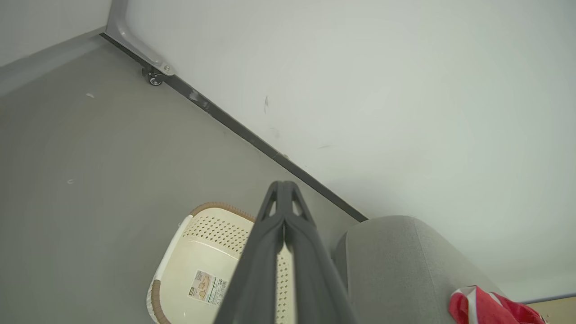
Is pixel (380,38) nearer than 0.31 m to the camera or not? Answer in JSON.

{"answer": false}

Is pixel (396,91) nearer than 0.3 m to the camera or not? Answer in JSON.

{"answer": false}

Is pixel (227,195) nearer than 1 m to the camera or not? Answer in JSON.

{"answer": true}

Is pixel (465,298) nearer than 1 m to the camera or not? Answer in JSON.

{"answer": true}

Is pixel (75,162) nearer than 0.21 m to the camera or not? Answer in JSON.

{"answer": false}

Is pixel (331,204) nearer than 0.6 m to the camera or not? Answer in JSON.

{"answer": false}

